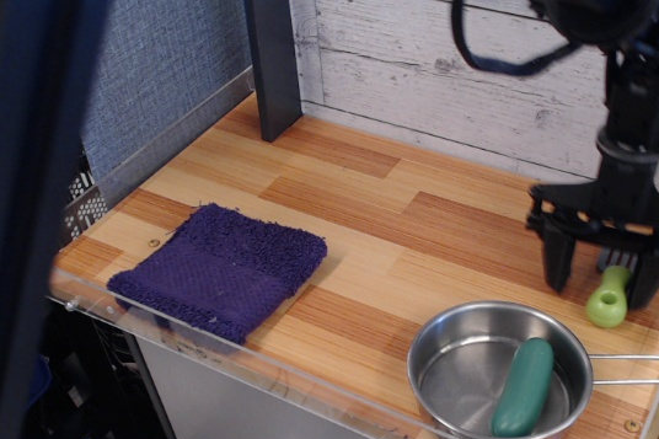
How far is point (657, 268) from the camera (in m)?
0.43
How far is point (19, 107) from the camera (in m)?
0.14
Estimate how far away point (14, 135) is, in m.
0.14
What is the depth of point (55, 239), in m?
0.15
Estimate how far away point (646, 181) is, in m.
0.40
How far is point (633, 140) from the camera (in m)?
0.39
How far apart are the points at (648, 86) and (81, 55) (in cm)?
30.4
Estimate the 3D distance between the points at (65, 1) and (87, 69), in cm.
1.3
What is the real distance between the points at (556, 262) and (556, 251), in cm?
0.9
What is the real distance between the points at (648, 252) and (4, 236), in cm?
36.1
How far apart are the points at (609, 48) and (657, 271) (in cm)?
13.3
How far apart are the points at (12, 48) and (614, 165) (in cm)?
33.3
